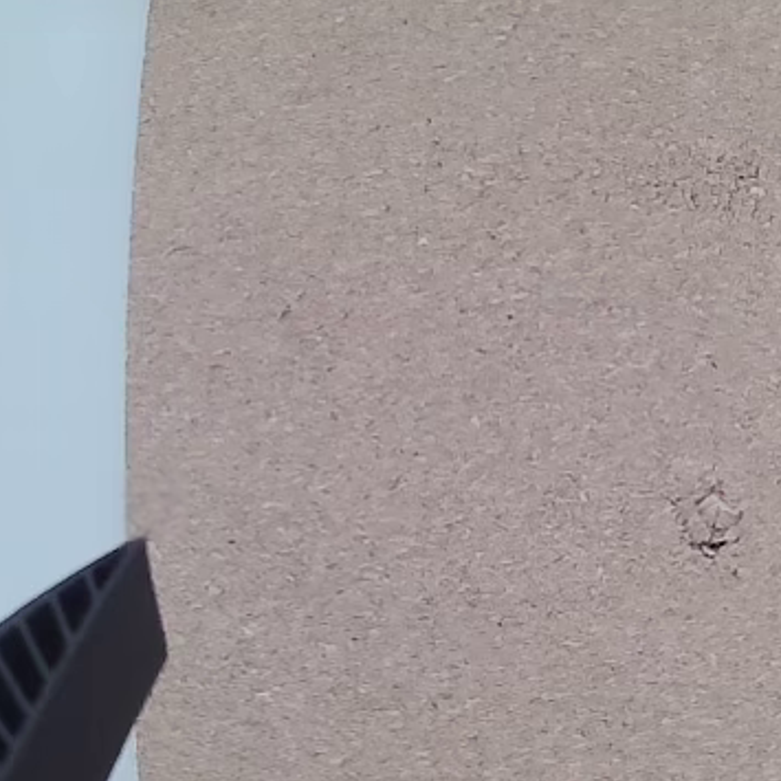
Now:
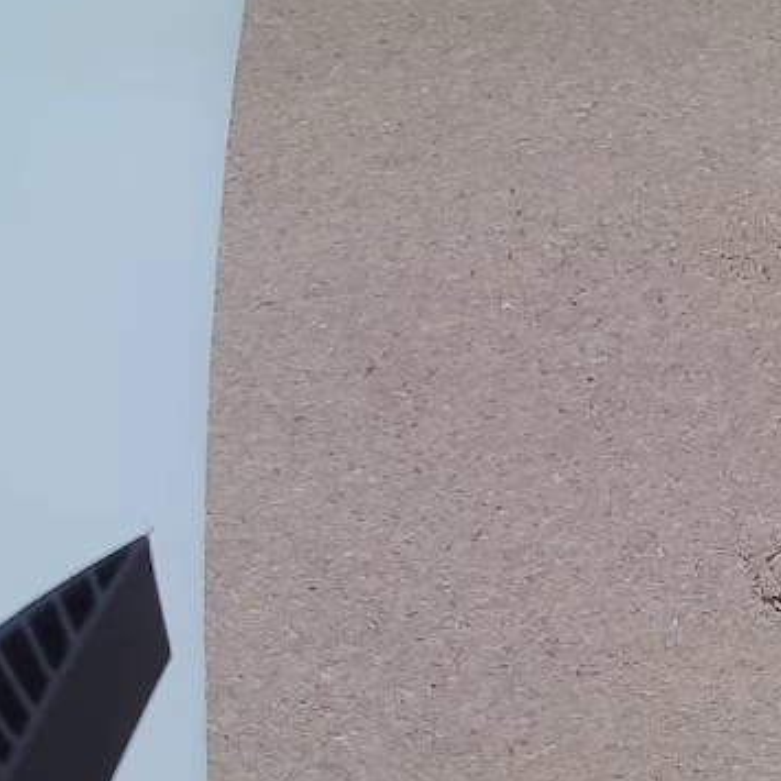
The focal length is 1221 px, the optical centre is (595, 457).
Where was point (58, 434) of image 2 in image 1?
out of view
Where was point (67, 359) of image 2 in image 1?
out of view
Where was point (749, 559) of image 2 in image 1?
[677, 503]
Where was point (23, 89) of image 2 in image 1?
out of view
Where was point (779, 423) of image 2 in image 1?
[708, 359]
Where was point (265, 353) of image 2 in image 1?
[179, 300]
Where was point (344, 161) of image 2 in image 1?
[256, 97]
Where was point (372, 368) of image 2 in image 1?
[288, 312]
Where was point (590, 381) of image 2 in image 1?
[509, 319]
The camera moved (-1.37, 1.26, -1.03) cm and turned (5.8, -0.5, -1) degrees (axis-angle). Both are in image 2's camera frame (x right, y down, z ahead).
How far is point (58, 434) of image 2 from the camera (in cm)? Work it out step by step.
Match in image 1: out of view, so can't triangulate
Estimated depth ≈ 25.4 cm
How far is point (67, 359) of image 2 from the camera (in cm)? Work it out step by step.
Match in image 1: out of view, so can't triangulate
Estimated depth ≈ 25.8 cm
